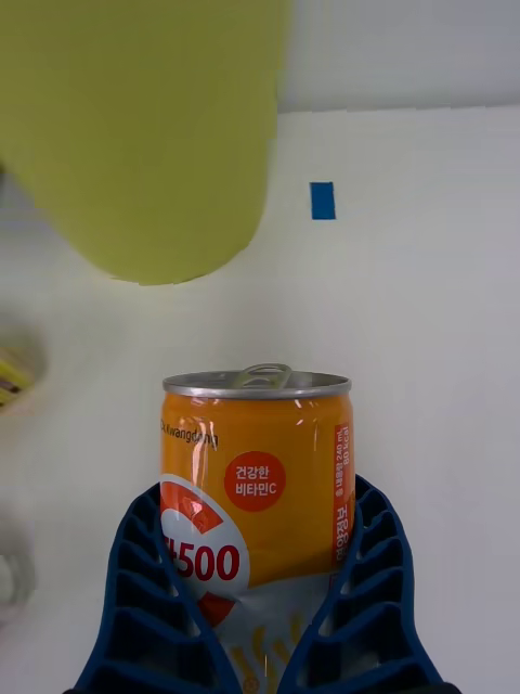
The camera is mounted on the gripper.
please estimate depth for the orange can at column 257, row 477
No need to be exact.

around 9 centimeters

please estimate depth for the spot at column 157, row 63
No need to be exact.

around 15 centimeters

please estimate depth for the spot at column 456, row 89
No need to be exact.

around 37 centimeters

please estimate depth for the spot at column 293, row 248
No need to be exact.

around 31 centimeters

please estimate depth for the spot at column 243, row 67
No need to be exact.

around 18 centimeters

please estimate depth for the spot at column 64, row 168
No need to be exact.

around 19 centimeters

